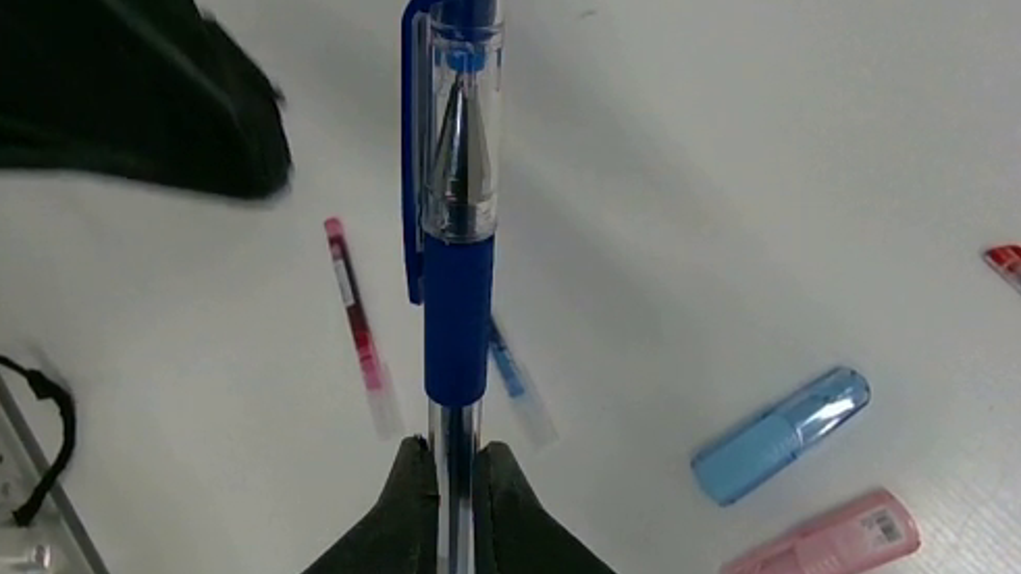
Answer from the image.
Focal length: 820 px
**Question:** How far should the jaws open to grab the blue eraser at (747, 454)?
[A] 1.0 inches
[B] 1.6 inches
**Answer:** [A]

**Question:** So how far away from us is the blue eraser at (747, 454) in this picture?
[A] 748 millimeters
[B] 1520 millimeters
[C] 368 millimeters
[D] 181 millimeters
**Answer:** [C]

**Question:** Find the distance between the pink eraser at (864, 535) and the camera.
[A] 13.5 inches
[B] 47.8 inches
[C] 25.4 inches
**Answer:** [A]

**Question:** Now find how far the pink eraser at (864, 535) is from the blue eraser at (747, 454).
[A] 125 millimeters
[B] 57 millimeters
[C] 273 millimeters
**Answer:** [B]

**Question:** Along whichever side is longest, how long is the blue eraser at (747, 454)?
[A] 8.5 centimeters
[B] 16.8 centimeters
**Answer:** [A]

